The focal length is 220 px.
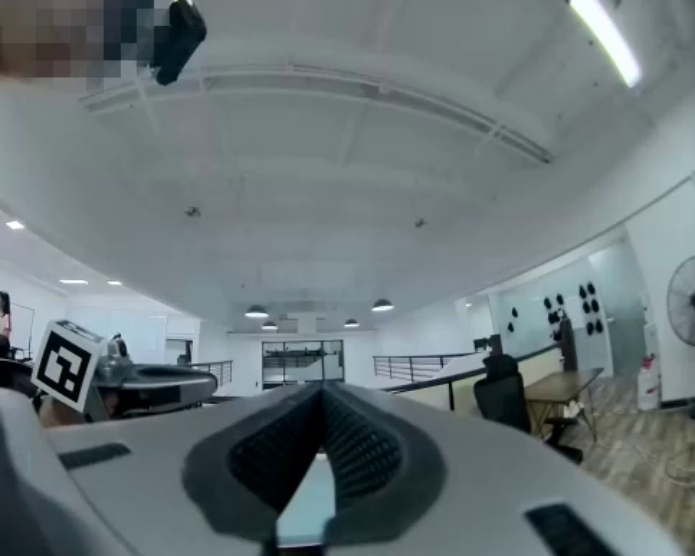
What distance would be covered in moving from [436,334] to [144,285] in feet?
20.318

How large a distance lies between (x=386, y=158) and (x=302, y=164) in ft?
3.603

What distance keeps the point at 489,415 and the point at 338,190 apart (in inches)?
122.61

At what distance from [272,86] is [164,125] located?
4.313 ft

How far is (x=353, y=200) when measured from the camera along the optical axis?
3309 millimetres

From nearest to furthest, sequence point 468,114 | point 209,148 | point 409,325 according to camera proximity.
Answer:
point 468,114
point 209,148
point 409,325

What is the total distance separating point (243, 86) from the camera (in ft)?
4.514

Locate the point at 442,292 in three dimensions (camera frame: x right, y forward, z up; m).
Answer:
(2.124, 4.706, -0.324)

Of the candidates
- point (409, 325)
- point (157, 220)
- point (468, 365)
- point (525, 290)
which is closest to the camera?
point (157, 220)

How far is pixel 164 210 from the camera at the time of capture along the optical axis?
256.6 centimetres

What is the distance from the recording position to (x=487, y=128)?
2002 millimetres

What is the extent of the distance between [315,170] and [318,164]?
0.345 ft

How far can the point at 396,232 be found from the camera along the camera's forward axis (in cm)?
424.7

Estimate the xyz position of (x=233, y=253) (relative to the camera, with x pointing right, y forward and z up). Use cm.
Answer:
(-242.2, 423.5, 52.2)

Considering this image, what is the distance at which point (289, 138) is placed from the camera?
2186mm

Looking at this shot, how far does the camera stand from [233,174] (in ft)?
8.193

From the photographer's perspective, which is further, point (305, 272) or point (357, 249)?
point (305, 272)

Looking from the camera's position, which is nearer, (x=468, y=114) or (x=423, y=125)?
(x=468, y=114)

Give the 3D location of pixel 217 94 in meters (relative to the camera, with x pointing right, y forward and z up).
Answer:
(-1.137, 1.395, 1.687)

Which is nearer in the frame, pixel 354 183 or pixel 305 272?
pixel 354 183

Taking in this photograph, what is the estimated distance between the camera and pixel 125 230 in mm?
1893

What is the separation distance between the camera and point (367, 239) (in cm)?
438.0

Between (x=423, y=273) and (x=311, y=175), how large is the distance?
3.660 meters
